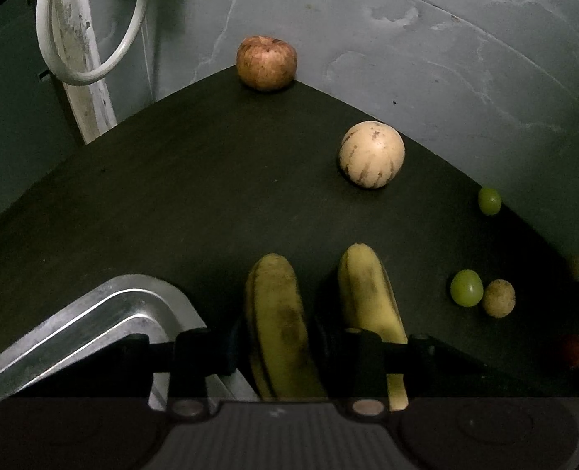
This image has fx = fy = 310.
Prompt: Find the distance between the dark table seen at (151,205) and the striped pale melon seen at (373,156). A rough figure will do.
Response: 16 cm.

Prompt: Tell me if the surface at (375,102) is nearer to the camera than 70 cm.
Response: Yes.

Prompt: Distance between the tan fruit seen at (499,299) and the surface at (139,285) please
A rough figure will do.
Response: 23 cm.

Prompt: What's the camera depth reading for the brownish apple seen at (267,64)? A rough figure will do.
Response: 26 cm.

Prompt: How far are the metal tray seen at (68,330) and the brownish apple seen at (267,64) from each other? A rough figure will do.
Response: 27 cm.

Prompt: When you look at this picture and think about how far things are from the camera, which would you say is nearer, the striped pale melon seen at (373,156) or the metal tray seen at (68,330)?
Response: The metal tray.

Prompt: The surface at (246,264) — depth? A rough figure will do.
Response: 19 cm.

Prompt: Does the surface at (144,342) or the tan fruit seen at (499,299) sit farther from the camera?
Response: The tan fruit seen at (499,299).

